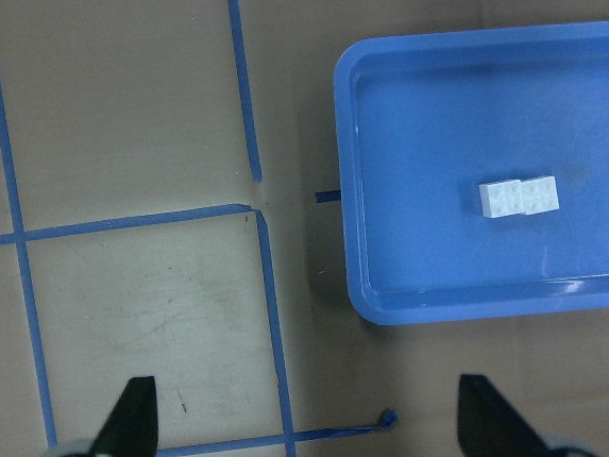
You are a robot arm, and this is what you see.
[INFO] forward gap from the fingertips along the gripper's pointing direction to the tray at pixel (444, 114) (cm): 33.2
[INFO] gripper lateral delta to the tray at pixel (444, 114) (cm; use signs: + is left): -15.6
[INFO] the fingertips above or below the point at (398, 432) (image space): above
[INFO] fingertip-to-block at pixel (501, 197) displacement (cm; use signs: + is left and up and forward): [-20.5, +3.1, +30.9]
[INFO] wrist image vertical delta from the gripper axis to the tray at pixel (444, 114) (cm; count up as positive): +11.1
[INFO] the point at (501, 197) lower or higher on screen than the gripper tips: higher
